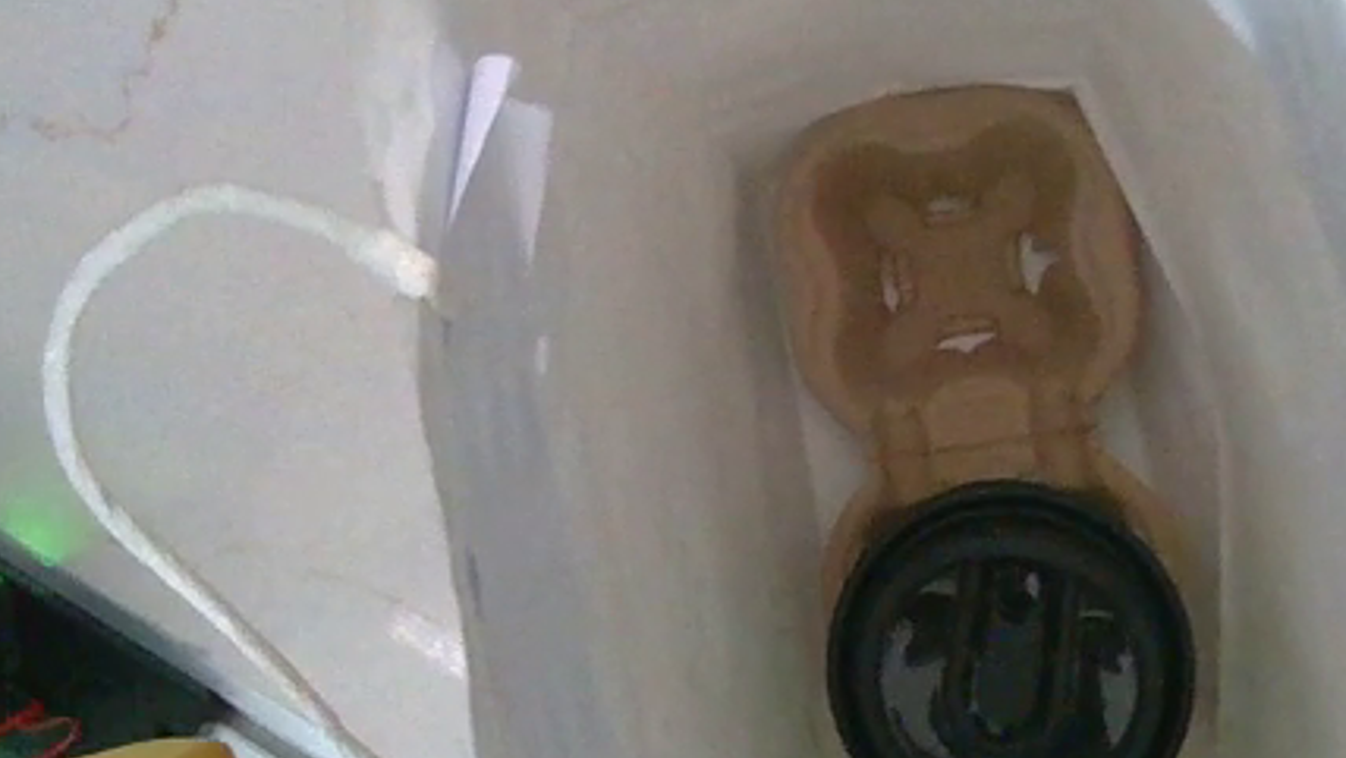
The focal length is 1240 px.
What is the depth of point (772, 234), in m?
0.404
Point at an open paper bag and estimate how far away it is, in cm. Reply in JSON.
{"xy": [630, 555], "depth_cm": 22.7}
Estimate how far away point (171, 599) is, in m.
0.448
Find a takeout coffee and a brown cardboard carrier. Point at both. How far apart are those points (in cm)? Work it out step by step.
Takeout coffee: pixel (1007, 665), depth ≈ 28.7 cm
Brown cardboard carrier: pixel (948, 272), depth ≈ 41.8 cm
Offset across the image ≈ 10.1 cm
Depth offset = 41.8 − 28.7 = 13.1 cm
Straight-line distance = √(offset across the image² + depth offset²) = √(10.1² + 13.1²) = 16.5 cm
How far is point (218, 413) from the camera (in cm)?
45.0
